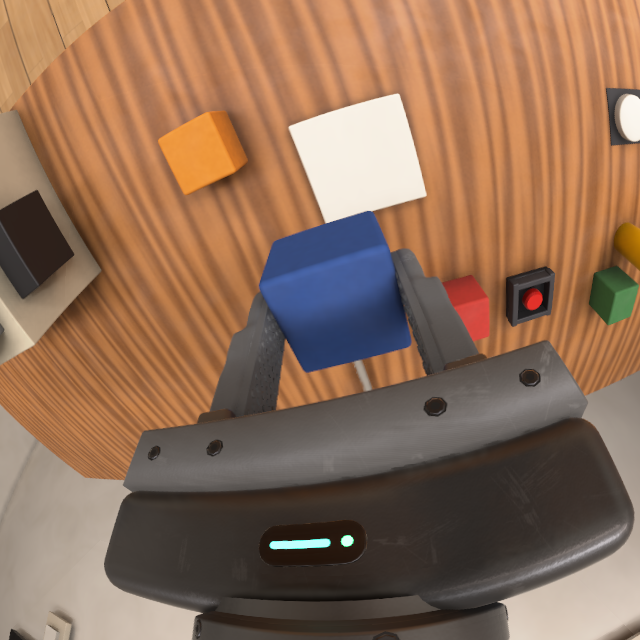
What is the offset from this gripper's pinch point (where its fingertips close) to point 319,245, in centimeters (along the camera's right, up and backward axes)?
(-0.8, 1.7, 1.2)

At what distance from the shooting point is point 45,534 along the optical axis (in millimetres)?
1112

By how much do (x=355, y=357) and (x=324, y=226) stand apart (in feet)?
0.218

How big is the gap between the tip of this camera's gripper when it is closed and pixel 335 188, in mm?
160

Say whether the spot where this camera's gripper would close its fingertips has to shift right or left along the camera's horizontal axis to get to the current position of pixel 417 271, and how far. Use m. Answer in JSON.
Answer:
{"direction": "right", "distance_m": 0.031}

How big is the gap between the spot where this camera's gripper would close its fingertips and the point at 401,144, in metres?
0.179

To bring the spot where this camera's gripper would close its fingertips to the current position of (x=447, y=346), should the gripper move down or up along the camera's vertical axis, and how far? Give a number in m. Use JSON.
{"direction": "down", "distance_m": 0.023}

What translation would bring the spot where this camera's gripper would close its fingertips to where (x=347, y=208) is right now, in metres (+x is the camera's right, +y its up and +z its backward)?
(0.018, 0.087, -0.134)

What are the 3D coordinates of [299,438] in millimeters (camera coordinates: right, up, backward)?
(-4, -25, -65)

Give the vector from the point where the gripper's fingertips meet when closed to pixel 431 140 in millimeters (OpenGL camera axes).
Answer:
(93, 147, -99)

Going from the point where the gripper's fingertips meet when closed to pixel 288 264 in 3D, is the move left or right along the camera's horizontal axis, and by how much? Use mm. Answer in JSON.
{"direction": "left", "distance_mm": 21}

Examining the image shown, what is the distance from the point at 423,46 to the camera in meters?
0.199

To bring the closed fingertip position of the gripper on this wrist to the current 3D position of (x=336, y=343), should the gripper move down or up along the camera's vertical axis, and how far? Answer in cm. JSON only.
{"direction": "down", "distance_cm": 2.6}

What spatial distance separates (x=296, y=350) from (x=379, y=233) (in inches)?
2.57

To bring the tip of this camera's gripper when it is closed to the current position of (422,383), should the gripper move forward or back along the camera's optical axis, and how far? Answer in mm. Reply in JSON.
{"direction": "back", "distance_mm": 88}

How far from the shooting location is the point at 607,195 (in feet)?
0.853

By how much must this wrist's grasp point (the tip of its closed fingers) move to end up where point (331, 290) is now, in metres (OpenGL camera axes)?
(-0.003, -0.004, 0.021)

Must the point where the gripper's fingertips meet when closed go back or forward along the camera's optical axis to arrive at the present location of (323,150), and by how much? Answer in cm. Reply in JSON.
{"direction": "forward", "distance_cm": 10.2}

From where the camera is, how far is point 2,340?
0.723ft

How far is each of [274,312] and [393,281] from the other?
52 millimetres
